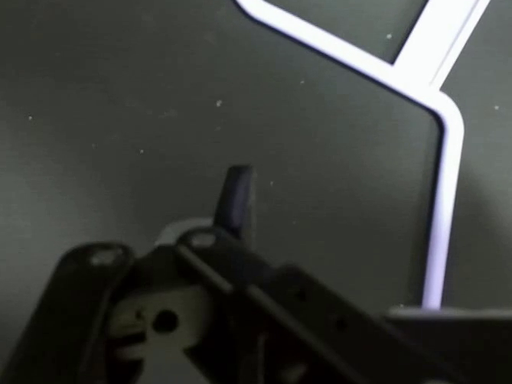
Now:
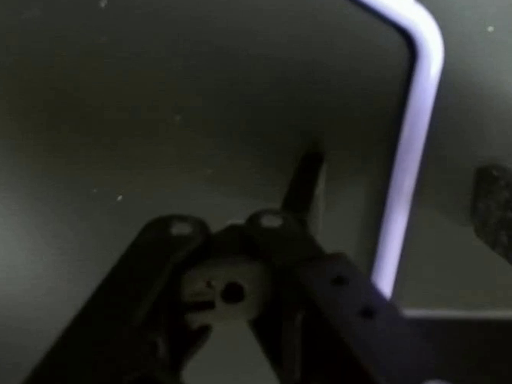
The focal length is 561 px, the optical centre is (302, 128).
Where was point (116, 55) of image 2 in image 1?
[227, 139]
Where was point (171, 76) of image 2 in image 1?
[267, 153]
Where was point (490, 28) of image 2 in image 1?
[496, 107]
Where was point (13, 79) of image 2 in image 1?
[153, 160]
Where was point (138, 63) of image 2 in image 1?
[242, 144]
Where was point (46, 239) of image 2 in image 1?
hidden
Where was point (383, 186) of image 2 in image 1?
[427, 228]
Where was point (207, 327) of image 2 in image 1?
on the gripper
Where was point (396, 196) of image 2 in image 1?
[437, 234]
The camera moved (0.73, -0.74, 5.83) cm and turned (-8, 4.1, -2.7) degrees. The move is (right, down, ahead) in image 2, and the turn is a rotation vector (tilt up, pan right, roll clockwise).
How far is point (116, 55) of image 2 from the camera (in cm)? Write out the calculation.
Match in image 1: (227, 139)
Lens distortion: small
With the camera's turn undone = (227, 139) rotated by (8, -4.1, 2.7) degrees = (186, 55)
Shift in x = 186 - 116 = 70 px
Pixels from centre = 186 - 302 = -116 px
Depth = (focal length × move right - pixels from centre × move ahead) / shift = (561 × 0.73 - (-116) × 5.83) / 70 = (409.53 - (-676.28)) / 70 = 1085.81 / 70 = 15.5 cm
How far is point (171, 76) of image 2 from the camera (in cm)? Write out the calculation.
Match in image 1: (267, 153)
Lens distortion: small
With the camera's turn undone = (267, 153) rotated by (8, -4.1, 2.7) degrees = (227, 72)
Shift in x = 227 - 171 = 56 px
Pixels from centre = 227 - 302 = -75 px
Depth = (focal length × move right - pixels from centre × move ahead) / shift = (561 × 0.73 - (-75) × 5.83) / 56 = (409.53 - (-437.25)) / 56 = 846.78 / 56 = 15.1 cm
